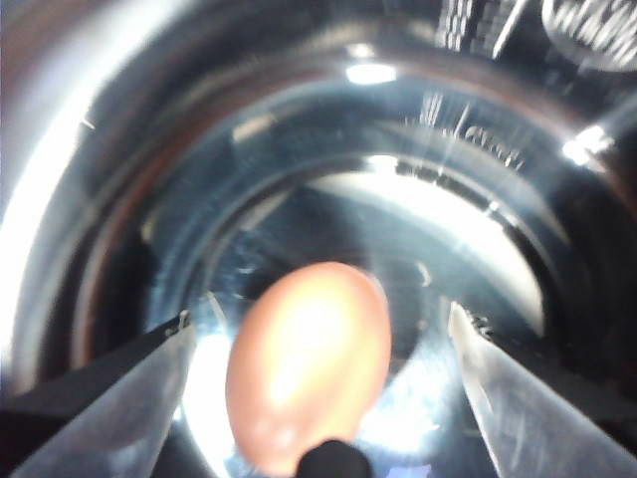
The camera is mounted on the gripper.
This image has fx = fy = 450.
### How distant is the brown egg from the gripper fingertips in cm?
2.8 centimeters

